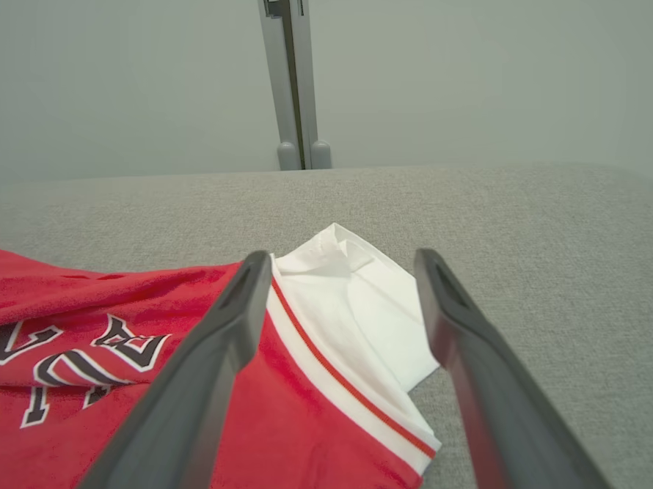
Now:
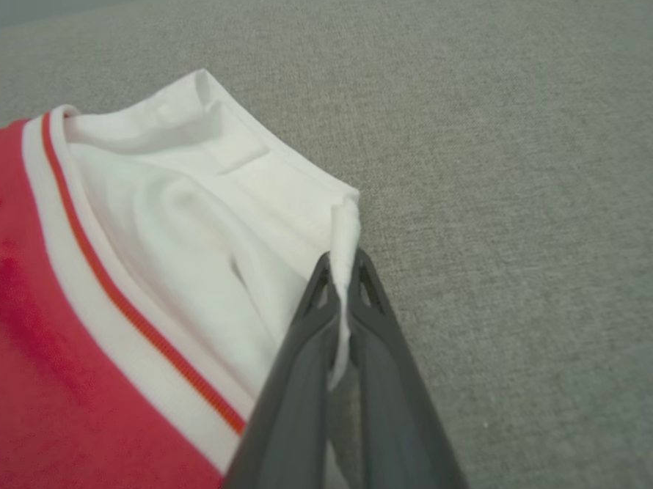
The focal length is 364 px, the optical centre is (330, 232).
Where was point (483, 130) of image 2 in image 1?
[512, 303]
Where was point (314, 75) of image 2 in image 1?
[408, 254]
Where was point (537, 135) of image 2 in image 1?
[544, 310]
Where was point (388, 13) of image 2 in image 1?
[451, 215]
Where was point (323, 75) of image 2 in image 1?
[414, 255]
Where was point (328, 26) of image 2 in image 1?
[414, 220]
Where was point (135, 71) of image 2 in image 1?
[298, 236]
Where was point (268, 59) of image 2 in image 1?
[379, 239]
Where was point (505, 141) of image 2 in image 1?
[525, 311]
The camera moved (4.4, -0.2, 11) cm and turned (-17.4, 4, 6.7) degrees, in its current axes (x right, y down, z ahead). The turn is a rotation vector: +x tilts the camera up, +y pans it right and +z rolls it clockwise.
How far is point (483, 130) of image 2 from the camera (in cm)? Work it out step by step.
Same point in image 1: (512, 303)
Lens distortion: small
Corrected for the turn = (512, 303) rotated by (17.4, -4, -6.7) degrees = (481, 172)
Shift in y = 172 − 130 = 42 px
Pixels from centre = 172 − 232 = -60 px
Depth = (focal length × move down − pixels from centre × move ahead) ÷ shift = (364 × (-0.2) − (-60) × 11) ÷ 42 = (-72.8 − (-660)) ÷ 42 = 587.2 ÷ 42 = 14.0 cm
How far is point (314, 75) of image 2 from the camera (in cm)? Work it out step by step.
Same point in image 1: (408, 254)
Lens distortion: small
Corrected for the turn = (408, 254) rotated by (17.4, -4, -6.7) degrees = (379, 134)
Shift in x = 379 − 314 = 65 px
Pixels from centre = 379 − 330 = 49 px
Depth = (focal length × move right − pixels from centre × move ahead) ÷ shift = (364 × 4.4 − 49 × 11) ÷ 65 = (1601.6 − 539) ÷ 65 = 1062.6 ÷ 65 = 16.3 cm
